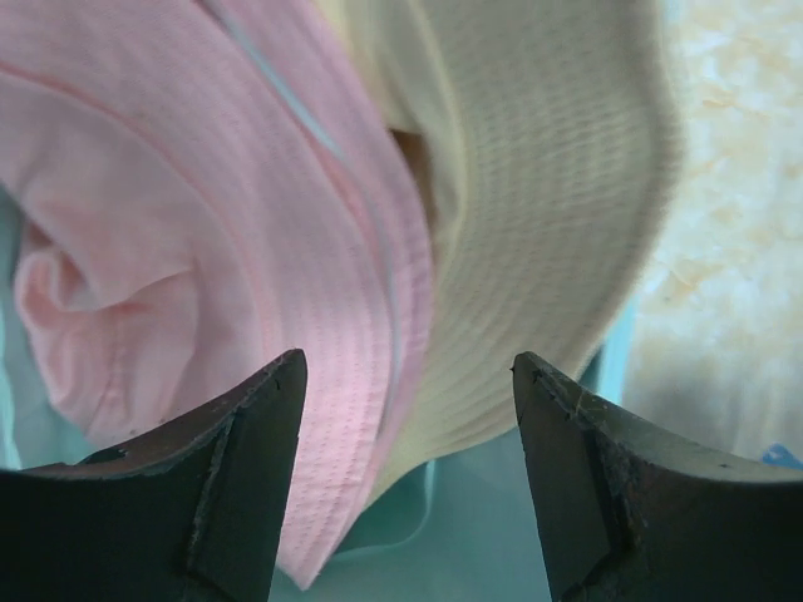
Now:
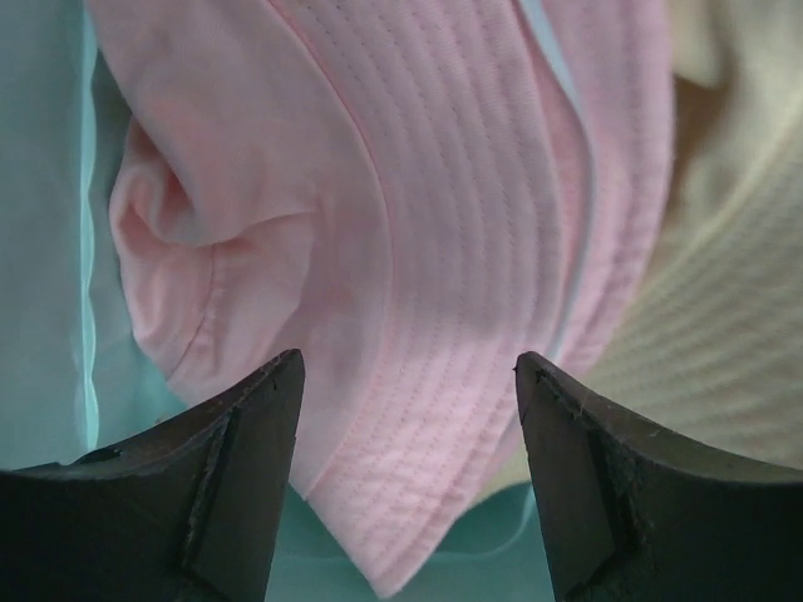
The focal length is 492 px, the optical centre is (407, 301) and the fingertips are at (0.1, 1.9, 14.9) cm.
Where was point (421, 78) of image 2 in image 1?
[238, 157]
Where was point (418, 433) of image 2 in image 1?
[310, 435]
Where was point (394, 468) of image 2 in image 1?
[296, 470]
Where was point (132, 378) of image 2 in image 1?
[52, 438]
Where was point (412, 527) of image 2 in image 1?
[319, 518]
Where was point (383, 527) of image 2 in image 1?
[295, 524]
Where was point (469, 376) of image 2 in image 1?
[340, 379]
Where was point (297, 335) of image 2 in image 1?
[197, 374]
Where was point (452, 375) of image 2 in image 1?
[326, 380]
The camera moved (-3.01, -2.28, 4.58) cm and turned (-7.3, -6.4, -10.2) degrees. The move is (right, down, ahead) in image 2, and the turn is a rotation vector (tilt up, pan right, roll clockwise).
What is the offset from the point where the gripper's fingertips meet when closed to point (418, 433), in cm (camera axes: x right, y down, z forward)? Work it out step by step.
In image 1: (310, 435)
Lens distortion: small
With the camera's turn undone = (310, 435) rotated by (7.3, 6.4, 10.2) degrees = (352, 355)
Parallax in y = 355 - 433 = -78 px
Pixels from centre = 355 - 301 = 54 px
Depth = (focal length · move down - pixels from centre · move ahead) / parallax = (492 · (-2.28) - 54 · 4.58) / (-78) = (-1121.76 - 247.32) / (-78) = -1369.08 / (-78) = 17.6 cm
Right of the camera = (x - centre x) · depth / focal length = (418 - 407) · 17.6 / 492 = 0.4 cm
Down from the camera = (y - centre y) · depth / focal length = (433 - 301) · 17.6 / 492 = 4.7 cm
Offset = (right, down, depth) - fingertips = (0.4, 4.7, 17.6) - (0.1, 1.9, 14.9) = (0.3, 2.8, 2.7) cm
Between the fingers? no
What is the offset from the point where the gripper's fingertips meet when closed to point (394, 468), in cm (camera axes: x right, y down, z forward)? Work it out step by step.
In image 1: (296, 470)
Lens distortion: small
With the camera's turn undone = (296, 470) rotated by (7.3, 6.4, 10.2) degrees = (334, 384)
Parallax in y = 384 - 468 = -84 px
Pixels from centre = 384 - 301 = 83 px
Depth = (focal length · move down - pixels from centre · move ahead) / parallax = (492 · (-2.28) - 83 · 4.58) / (-84) = (-1121.76 - 380.14) / (-84) = -1501.9 / (-84) = 17.9 cm
Right of the camera = (x - centre x) · depth / focal length = (394 - 407) · 17.9 / 492 = -0.5 cm
Down from the camera = (y - centre y) · depth / focal length = (468 - 301) · 17.9 / 492 = 6.1 cm
Offset = (right, down, depth) - fingertips = (-0.5, 6.1, 17.9) - (0.1, 1.9, 14.9) = (-0.6, 4.2, 3.0) cm
Between the fingers? no
